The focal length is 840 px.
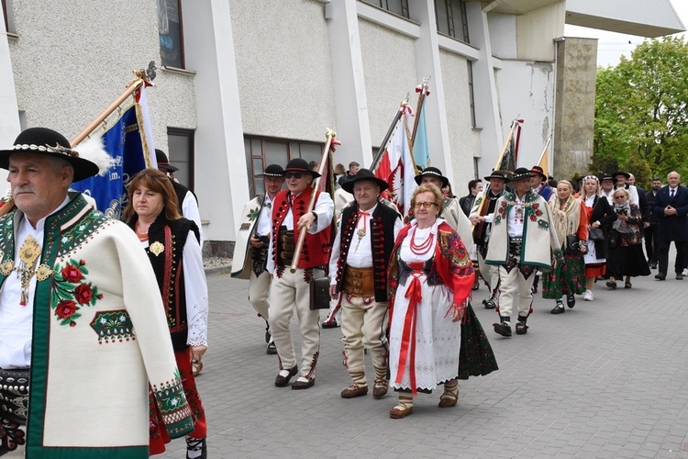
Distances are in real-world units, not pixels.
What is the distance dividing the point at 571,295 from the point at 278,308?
234 inches

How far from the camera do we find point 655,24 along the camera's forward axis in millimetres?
39625

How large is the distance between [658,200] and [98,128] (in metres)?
13.9

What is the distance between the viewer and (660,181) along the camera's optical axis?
1883 centimetres

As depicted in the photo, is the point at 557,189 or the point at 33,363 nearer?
the point at 33,363

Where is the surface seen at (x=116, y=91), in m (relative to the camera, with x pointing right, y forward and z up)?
(-4.21, 15.52, 2.56)

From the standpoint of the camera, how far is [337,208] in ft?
33.6

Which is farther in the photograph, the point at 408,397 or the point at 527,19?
the point at 527,19

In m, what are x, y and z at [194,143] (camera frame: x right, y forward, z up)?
(-3.24, 18.11, 1.86)

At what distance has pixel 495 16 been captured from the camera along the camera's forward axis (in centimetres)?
3559

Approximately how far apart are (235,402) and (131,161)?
2.18 meters

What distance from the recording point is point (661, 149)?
2066 inches

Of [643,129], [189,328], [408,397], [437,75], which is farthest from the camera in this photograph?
[643,129]

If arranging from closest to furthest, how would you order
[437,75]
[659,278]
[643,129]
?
1. [659,278]
2. [437,75]
3. [643,129]

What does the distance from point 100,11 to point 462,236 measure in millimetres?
9886

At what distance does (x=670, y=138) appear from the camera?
52406 mm

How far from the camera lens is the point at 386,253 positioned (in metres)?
6.95

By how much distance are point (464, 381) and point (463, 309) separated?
152 centimetres

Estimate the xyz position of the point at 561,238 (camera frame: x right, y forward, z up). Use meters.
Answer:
(3.18, 12.23, -0.13)

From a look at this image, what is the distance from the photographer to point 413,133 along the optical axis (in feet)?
34.6

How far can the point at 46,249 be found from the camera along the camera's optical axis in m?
3.13

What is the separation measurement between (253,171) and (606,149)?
4064 centimetres

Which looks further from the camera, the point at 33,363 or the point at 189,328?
the point at 189,328
